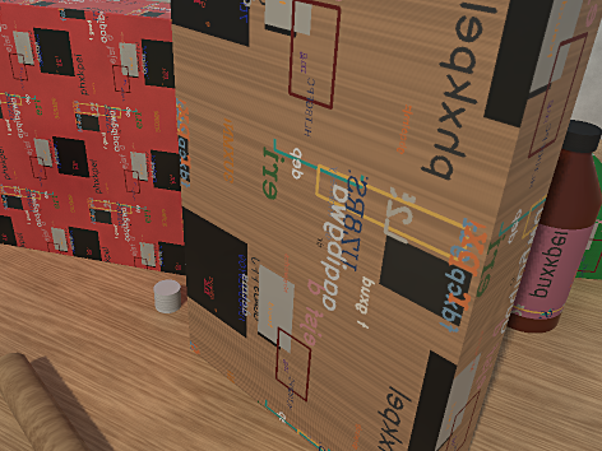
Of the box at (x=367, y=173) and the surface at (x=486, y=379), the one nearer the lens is the box at (x=367, y=173).
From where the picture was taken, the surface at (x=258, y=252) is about 13.3 inches away.
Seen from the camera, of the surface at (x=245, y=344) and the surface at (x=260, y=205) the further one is the surface at (x=245, y=344).
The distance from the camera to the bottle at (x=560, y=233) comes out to 17.0 inches.
